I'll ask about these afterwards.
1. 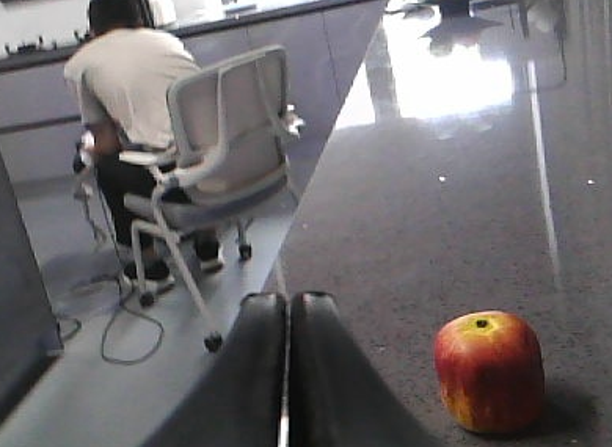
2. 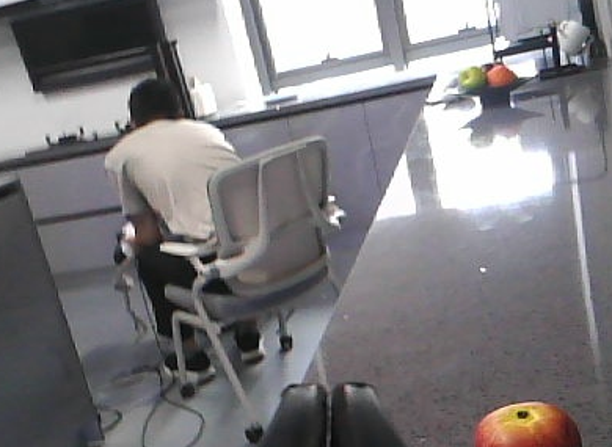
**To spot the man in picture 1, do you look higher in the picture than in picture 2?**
yes

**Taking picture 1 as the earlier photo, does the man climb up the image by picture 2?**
no

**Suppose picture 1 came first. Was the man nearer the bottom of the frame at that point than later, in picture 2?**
no

